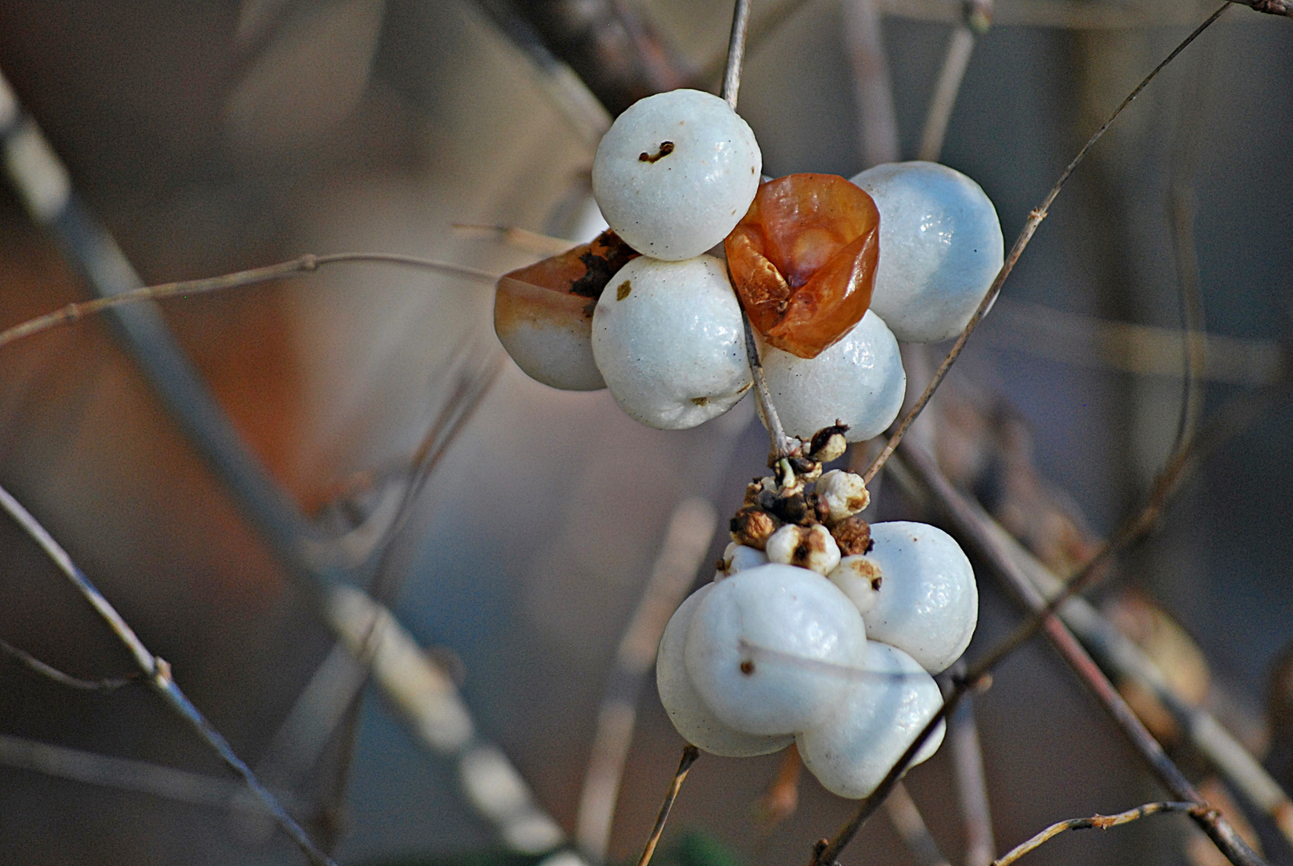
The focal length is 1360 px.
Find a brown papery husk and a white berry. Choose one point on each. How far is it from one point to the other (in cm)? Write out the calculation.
Brown papery husk: pixel (806, 260), depth ~ 8.6 cm
White berry: pixel (931, 248), depth ~ 8.9 cm
Difference in the image plane ~ 0.9 cm
Depth difference = 8.9 - 8.6 = 0.3 cm
Straight-line distance = sqrt(difference in the image plane**2 + depth difference**2) = sqrt(0.9**2 + 0.3**2) = 0.9 cm
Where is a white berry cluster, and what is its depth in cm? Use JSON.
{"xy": [771, 272], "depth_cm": 8.6}
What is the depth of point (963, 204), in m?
0.090
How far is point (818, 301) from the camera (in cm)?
8.4
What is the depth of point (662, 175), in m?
0.082
